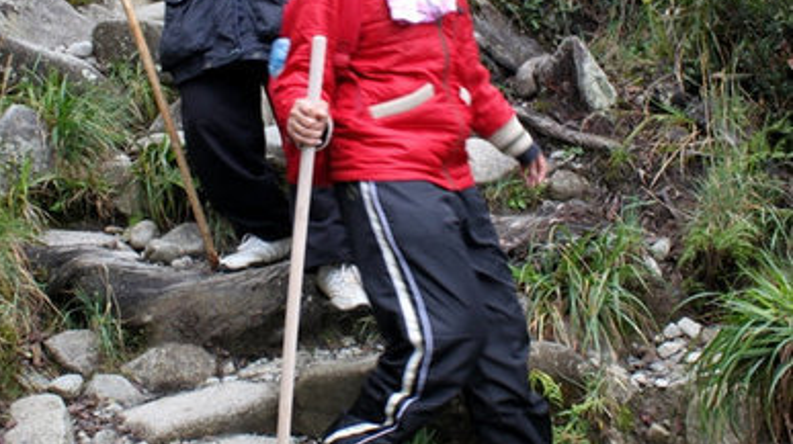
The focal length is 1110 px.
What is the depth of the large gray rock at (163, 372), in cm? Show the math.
Edge pixels: (123, 375), (214, 357)
Real span ~ 35.3 cm
Span in pixels = sqrt((214 - 123)**2 + (375 - 357)**2) = 93 px
Depth = focal length * real span / span in pixels = 1110 * 35.3 / 93 = 421.3 cm
